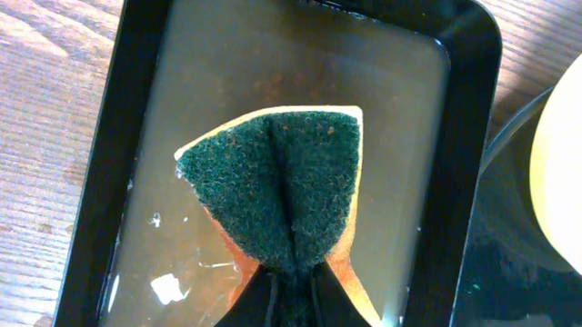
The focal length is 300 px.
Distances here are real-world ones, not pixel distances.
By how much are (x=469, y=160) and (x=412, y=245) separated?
63 millimetres

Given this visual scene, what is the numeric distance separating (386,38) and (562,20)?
142 millimetres

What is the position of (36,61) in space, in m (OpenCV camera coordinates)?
(-0.139, -0.055, 0.157)

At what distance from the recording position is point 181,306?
166 mm

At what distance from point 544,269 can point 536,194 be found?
6.2 centimetres

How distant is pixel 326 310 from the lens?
5.9 centimetres

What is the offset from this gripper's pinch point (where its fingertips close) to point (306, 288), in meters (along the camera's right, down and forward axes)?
(0.004, -0.001, -0.017)

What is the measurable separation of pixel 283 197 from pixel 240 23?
0.425ft

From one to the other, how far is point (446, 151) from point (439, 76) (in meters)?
0.049

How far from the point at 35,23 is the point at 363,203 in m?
0.209

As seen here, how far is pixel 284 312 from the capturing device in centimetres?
7.8

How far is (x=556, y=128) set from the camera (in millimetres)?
181

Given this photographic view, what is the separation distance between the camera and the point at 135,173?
0.159 metres

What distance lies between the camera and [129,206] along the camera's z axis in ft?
0.520

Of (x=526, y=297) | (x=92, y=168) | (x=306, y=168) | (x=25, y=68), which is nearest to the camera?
(x=306, y=168)

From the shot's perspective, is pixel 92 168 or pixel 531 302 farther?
pixel 531 302

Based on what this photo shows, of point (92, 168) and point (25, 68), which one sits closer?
point (92, 168)

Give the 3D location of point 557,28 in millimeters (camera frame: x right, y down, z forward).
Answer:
(190, -98, 211)

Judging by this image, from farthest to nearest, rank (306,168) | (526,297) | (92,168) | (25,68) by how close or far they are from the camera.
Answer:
(526,297), (25,68), (92,168), (306,168)

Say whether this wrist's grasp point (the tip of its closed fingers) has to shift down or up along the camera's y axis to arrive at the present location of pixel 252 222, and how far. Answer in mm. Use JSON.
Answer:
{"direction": "up", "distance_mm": 19}

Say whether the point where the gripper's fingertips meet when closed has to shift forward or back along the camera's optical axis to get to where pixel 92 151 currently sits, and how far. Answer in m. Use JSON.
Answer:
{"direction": "forward", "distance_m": 0.028}

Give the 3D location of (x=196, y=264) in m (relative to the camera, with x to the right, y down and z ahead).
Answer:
(-0.055, 0.057, 0.167)

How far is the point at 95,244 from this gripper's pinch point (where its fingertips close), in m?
0.102

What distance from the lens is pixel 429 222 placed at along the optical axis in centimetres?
17.9

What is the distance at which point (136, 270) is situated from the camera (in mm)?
161

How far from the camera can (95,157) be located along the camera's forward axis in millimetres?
126

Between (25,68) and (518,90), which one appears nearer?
(25,68)
